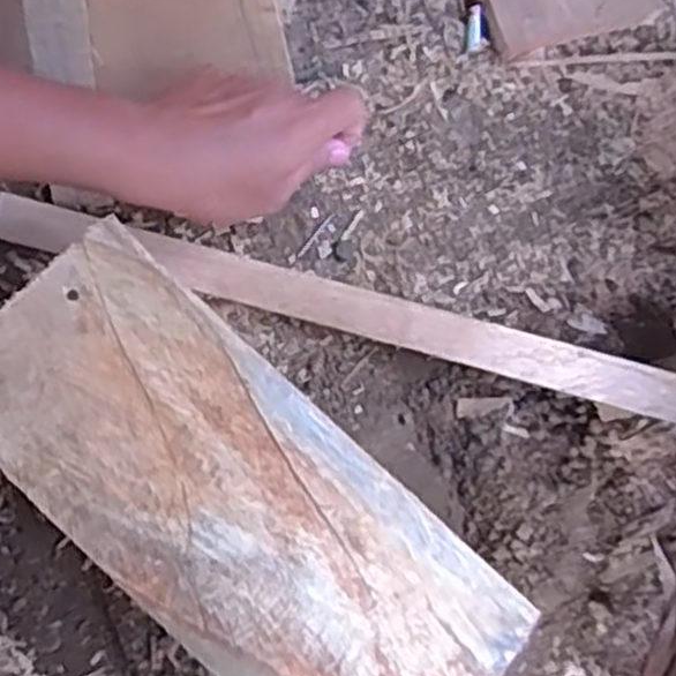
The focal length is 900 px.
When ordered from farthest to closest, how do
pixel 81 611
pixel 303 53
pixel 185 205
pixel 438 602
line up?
pixel 303 53 > pixel 81 611 > pixel 185 205 > pixel 438 602

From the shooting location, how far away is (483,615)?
1.326 feet

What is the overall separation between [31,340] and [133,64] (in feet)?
0.66

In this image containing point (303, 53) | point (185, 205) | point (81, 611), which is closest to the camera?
point (185, 205)

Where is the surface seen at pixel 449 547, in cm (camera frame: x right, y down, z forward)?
(5.0, 9.5, 41.1)

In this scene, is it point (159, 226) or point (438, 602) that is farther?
point (159, 226)

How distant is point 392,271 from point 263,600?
0.779ft

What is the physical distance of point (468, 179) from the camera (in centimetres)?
57.9

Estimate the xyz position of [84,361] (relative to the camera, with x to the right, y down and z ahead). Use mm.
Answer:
(-116, 11, 409)

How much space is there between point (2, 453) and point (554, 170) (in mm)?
377

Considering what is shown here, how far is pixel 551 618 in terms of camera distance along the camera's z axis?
0.52 metres

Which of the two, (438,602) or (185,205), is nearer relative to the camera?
(438,602)

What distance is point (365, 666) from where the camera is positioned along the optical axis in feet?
1.29

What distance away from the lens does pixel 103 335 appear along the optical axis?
1.354 feet

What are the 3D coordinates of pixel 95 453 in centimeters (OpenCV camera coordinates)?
(-10.9, 5.2, 40.1)

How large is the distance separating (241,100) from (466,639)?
0.28 metres

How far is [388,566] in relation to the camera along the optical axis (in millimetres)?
401

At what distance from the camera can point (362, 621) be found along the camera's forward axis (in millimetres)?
396

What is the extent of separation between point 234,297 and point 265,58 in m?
0.14

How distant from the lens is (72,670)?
1.697 feet

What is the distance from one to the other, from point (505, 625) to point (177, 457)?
0.17 m

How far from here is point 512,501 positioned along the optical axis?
1.764ft

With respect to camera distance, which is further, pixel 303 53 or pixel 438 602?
pixel 303 53
